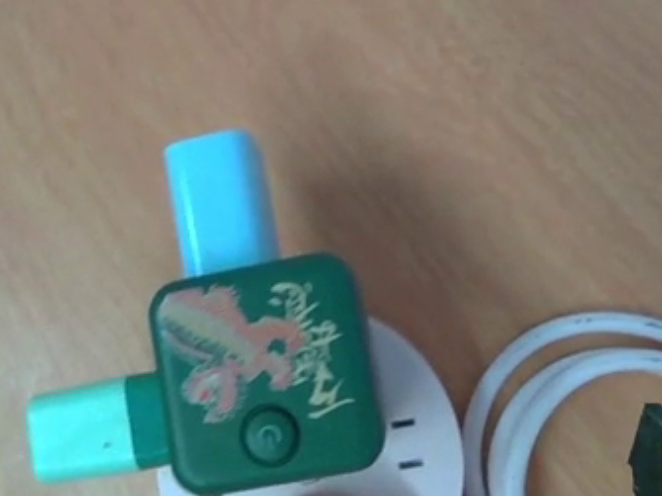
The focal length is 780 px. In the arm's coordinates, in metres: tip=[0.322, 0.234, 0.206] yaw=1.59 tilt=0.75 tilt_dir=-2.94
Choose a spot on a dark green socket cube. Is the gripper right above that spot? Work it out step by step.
Dark green socket cube: pixel (263, 356)
Where the gripper would land: (345, 429)
Offset right in the picture: about -0.021 m
Offset up in the picture: about 0.018 m
Picture right, in the arm's axes = (cos(yaw), sin(yaw)) = (cos(1.59), sin(1.59)) = (-0.019, 1.000)
Picture up, in the arm's axes = (-sin(yaw), cos(yaw)) = (-1.000, -0.019)
Move = offset right * picture right + offset up * picture up = -0.021 * (-0.019, 1.000) + 0.018 * (-1.000, -0.019) = (-0.018, -0.021) m
Target = tip + move = (0.322, 0.234) + (-0.018, -0.021) = (0.304, 0.213) m
Distance to move = sqrt((-0.018)^2 + (-0.021)^2) = 0.028 m
Lined up (within 0.02 m)? 0.028 >= 0.02, so no
